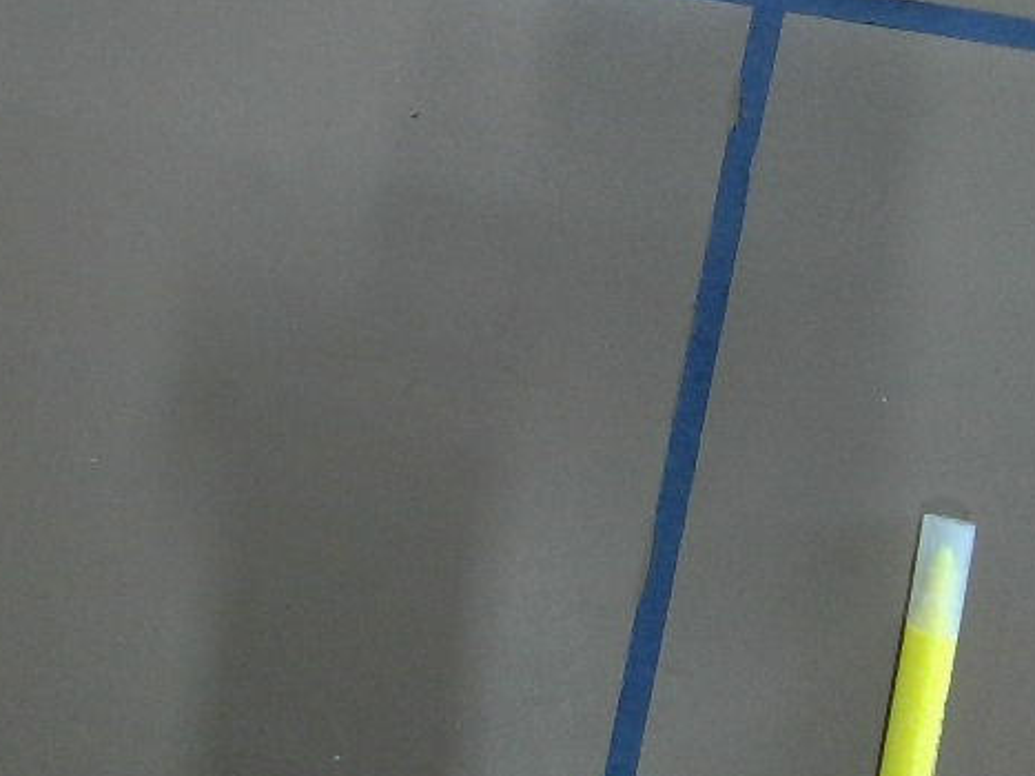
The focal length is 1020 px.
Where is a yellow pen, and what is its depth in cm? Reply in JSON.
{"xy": [920, 672], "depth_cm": 32.8}
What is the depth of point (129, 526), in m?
0.354
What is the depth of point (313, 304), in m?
0.350
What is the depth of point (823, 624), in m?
0.333
